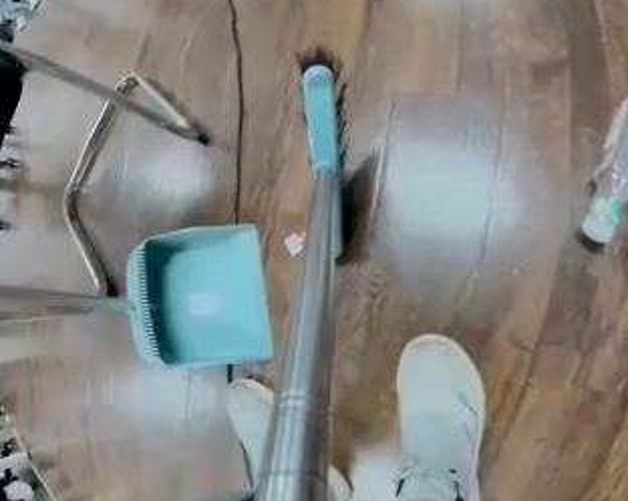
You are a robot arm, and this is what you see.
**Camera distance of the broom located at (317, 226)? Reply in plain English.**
The distance from the camera to the broom located at (317, 226) is 19.9 cm.

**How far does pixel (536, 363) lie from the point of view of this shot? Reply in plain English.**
Pixel (536, 363) appears at a camera distance of 36.2 cm.

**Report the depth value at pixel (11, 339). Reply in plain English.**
Looking through the camera, pixel (11, 339) is about 125.9 cm away.

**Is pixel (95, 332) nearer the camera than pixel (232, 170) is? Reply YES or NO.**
NO.

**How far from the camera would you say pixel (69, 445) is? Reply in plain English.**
The range from the camera to pixel (69, 445) is 91.1 cm.

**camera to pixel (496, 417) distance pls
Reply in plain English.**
Pixel (496, 417) is at a depth of 37.0 cm.

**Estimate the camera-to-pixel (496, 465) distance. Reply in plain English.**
The camera is separated from pixel (496, 465) by 35.4 cm.

